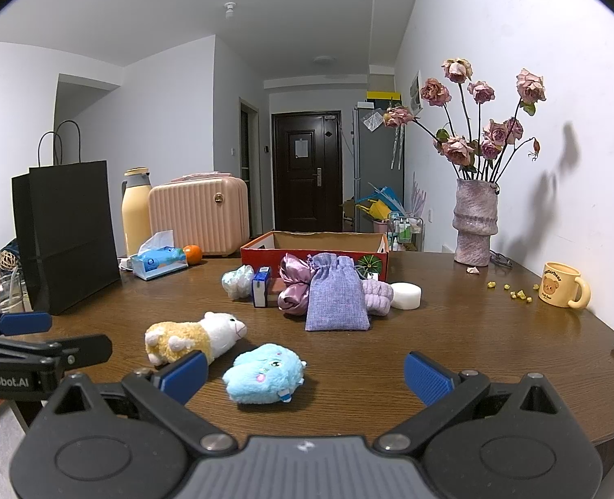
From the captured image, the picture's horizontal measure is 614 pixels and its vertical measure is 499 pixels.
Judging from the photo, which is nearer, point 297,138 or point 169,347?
point 169,347

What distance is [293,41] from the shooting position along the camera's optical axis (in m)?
2.981

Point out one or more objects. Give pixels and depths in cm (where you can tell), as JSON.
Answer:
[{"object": "light blue plush toy", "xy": [264, 373], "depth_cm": 27.9}, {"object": "open red cardboard box", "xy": [318, 247]}, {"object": "purple drawstring pouch", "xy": [337, 298], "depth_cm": 44.6}]

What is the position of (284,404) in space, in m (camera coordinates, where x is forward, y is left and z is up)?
(0.280, 0.023, -0.158)

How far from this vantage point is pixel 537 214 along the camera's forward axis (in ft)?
2.231

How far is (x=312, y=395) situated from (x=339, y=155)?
487.0cm

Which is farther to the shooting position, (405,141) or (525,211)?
(405,141)

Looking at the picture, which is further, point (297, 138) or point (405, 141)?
point (297, 138)

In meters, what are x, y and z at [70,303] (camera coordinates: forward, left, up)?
(0.520, 0.532, -0.104)

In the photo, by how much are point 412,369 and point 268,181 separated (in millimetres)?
4895

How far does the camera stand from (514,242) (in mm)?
830

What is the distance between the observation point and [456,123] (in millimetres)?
1388

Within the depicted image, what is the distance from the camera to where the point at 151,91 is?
9.171 feet

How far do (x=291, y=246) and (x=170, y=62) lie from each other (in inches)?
125.46

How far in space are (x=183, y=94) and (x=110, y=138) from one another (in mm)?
1132

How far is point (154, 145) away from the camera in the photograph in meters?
2.937

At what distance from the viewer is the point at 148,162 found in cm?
299.3

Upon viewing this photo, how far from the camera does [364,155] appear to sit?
3.137 m
